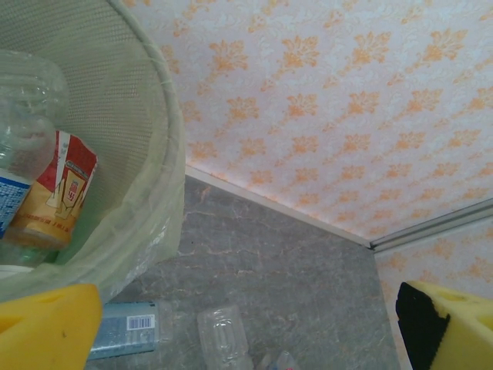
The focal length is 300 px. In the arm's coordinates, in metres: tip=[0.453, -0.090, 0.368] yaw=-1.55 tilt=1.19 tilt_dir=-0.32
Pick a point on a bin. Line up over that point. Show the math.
Bin: pixel (131, 153)
Where the gripper would land: (35, 367)
Gap right in the picture ≈ -0.015 m (as if seen from straight overhead; perspective puts the point's pixel right of the landing spot)
Gap up in the picture ≈ 0.137 m
Picture right, in the arm's axes = (cos(yaw), sin(yaw)) = (cos(-1.55), sin(-1.55)) = (0.021, -1.000)
Picture up, in the arm's axes = (-sin(yaw), cos(yaw)) = (1.000, 0.021)
Move = gap right * picture right + gap up * picture up = -0.015 * (0.021, -1.000) + 0.137 * (1.000, 0.021) = (0.137, 0.018) m
Target = tip + move = (0.453, -0.090) + (0.137, 0.018) = (0.590, -0.072) m
Distance to move = sqrt(0.137^2 + 0.018^2) = 0.138 m
Lined up to begin with (within 0.02 m)? 0.138 >= 0.02, so no
